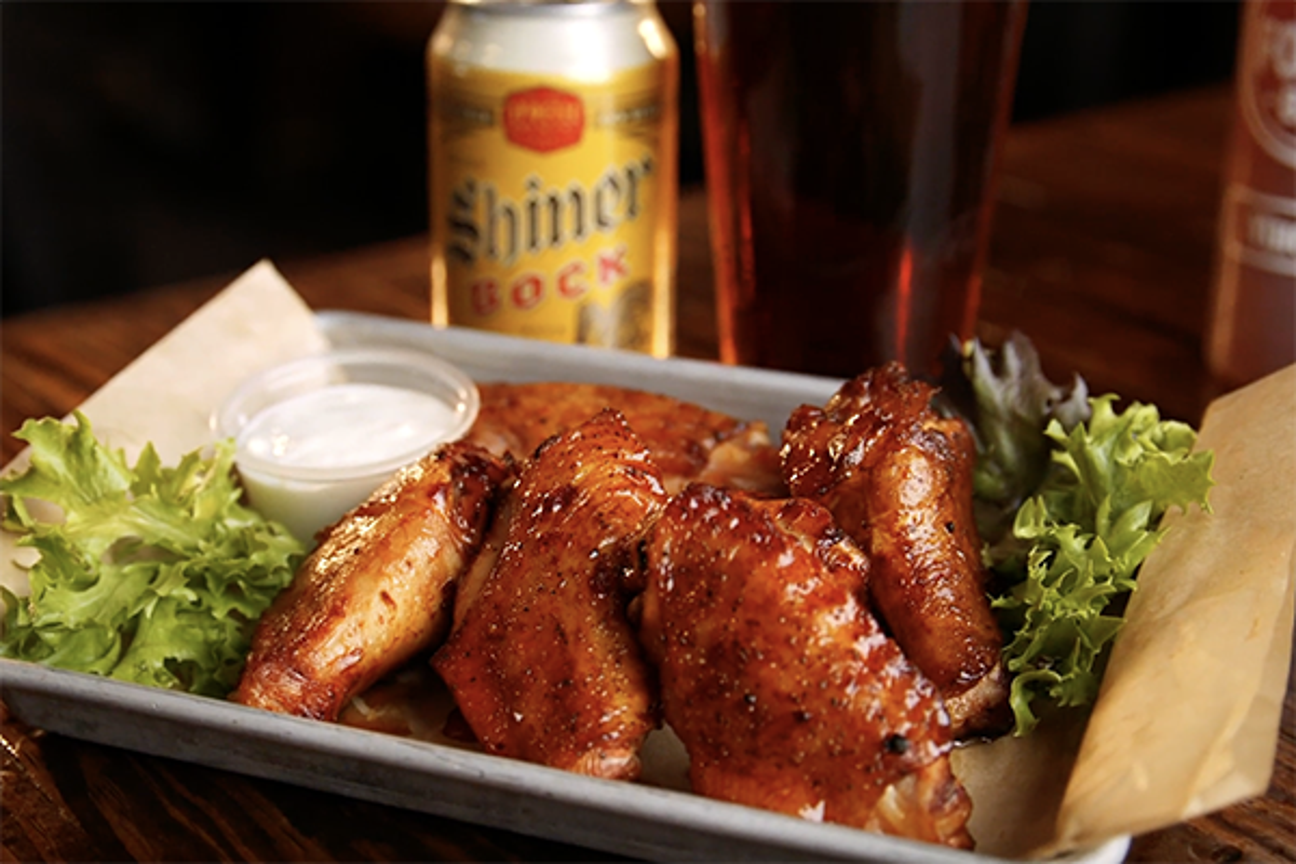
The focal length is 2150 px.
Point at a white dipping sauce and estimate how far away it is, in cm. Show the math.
Position in the image: (335, 450)
Edges: (247, 487), (448, 405)
Apparent span = √((448 - 247)² + (487 - 405)²) = 217 px
Real span ≈ 6.2 cm
Distance from the camera = focal length · real span / apparent span = 2150 · 6.2 / 217 = 61.4 cm
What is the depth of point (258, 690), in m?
0.51
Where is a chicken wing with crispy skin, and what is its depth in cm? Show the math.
Position in the image: (908, 528)
Edges: (852, 381), (994, 731)
Apparent span = √((994 - 852)² + (731 - 381)²) = 378 px
Real span ≈ 9.2 cm
Distance from the camera = focal length · real span / apparent span = 2150 · 9.2 / 378 = 52.3 cm
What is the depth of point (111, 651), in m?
0.54
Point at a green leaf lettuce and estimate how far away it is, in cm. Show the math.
Position in the image: (1068, 519)
Edges: (1063, 705), (1081, 385)
Apparent span = √((1081 - 1063)² + (705 - 385)²) = 321 px
Real span ≈ 8.3 cm
Distance from the camera = focal length · real span / apparent span = 2150 · 8.3 / 321 = 55.6 cm
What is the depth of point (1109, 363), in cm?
75.7
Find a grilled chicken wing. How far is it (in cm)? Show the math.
Position in the image: (562, 610)
Edges: (536, 761), (597, 415)
Apparent span = √((597 - 536)² + (761 - 415)²) = 351 px
Real span ≈ 8.2 cm
Distance from the camera = focal length · real span / apparent span = 2150 · 8.2 / 351 = 50.2 cm
